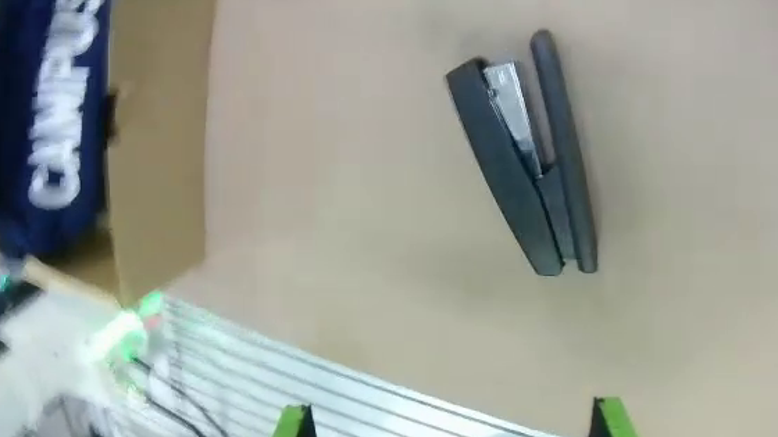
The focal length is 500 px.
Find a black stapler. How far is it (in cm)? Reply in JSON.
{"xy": [542, 194], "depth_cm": 23.7}
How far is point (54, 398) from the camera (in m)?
0.464
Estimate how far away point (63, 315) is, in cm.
47.4
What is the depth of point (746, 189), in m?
0.227
